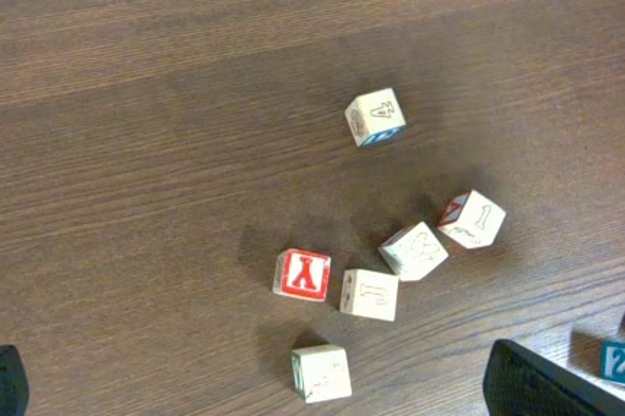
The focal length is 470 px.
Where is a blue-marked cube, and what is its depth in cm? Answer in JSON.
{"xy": [375, 113], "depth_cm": 34.4}
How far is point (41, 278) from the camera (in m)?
0.318
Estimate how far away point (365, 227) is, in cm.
35.8
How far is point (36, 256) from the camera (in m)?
0.320
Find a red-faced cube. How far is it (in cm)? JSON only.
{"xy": [304, 266], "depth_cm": 31.3}
